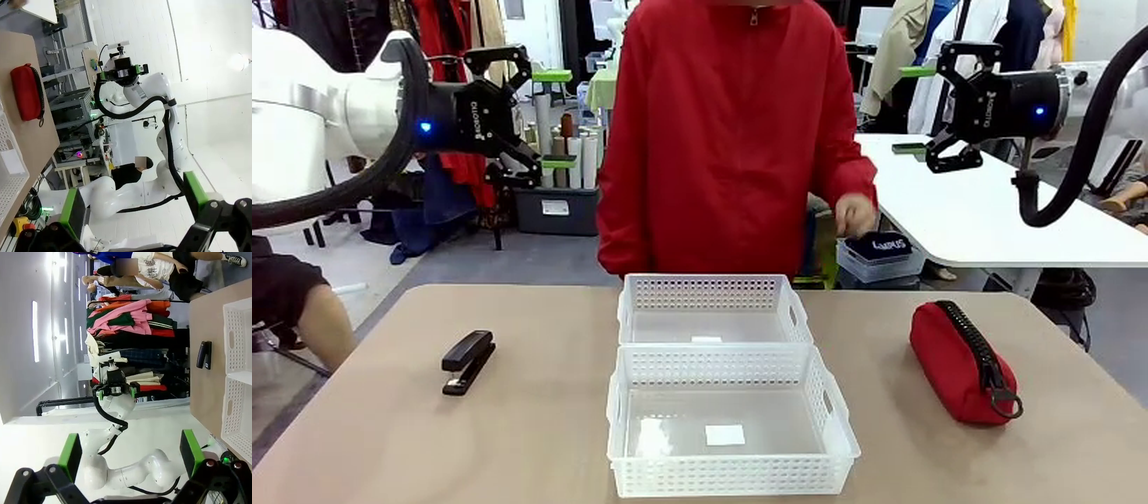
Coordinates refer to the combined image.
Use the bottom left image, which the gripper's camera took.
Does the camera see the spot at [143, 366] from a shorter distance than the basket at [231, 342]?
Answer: No
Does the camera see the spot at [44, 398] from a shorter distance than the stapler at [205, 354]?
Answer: No
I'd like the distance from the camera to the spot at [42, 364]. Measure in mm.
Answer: About 3285 millimetres from the camera.
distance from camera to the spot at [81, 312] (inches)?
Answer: I'd say 243.0 inches.
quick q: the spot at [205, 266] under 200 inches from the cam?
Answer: Yes
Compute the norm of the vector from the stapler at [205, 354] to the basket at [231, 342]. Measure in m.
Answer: About 0.229 metres apart.
